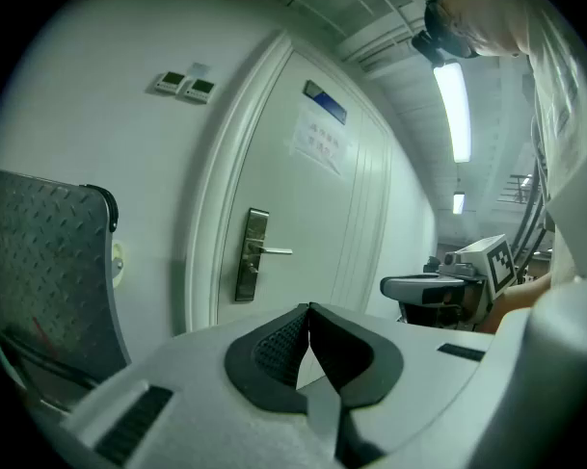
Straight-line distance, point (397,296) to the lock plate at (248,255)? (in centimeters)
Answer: ~43.7 centimeters
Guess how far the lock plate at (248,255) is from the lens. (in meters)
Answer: ~0.482 meters
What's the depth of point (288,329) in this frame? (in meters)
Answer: ~0.083 meters
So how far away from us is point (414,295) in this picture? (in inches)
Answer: ~5.2 inches
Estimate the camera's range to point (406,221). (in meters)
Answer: ~1.320 meters
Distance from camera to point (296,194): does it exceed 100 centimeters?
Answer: No
